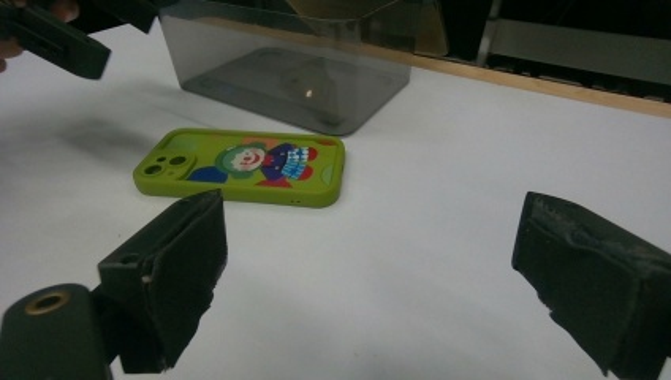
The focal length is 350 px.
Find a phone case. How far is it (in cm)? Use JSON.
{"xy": [266, 168], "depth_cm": 25.7}
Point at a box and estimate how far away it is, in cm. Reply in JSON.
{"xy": [309, 70], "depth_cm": 27.9}
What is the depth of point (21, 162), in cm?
28.2
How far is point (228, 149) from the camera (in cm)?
27.7
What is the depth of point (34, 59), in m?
0.457
